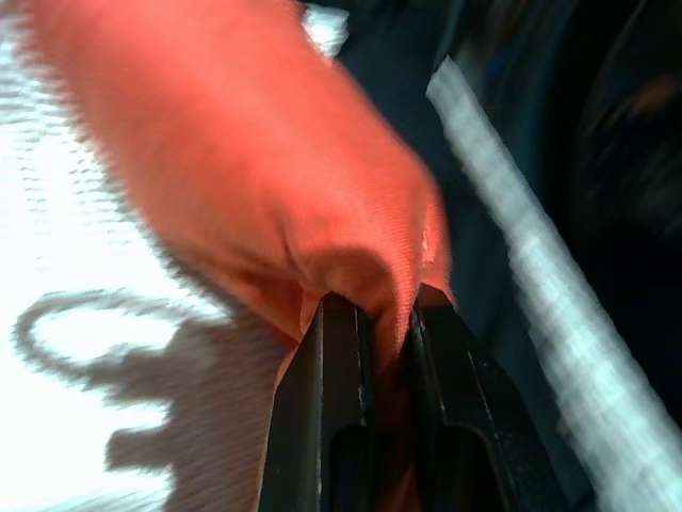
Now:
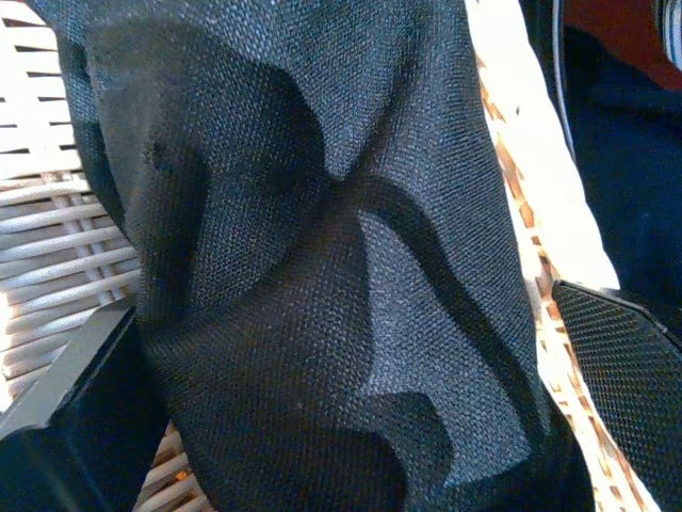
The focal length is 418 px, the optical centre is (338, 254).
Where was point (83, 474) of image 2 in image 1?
on the gripper
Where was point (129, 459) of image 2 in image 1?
on the gripper
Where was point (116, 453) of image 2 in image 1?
on the gripper
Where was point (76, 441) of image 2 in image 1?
on the gripper
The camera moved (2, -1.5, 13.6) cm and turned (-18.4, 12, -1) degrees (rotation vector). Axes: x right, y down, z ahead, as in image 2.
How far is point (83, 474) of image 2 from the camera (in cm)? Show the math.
In image 1: it moves with the camera, so can't triangulate
Depth by eye ≈ 6.0 cm
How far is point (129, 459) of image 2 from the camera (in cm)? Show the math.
In image 1: it moves with the camera, so can't triangulate
Depth by eye ≈ 7.3 cm
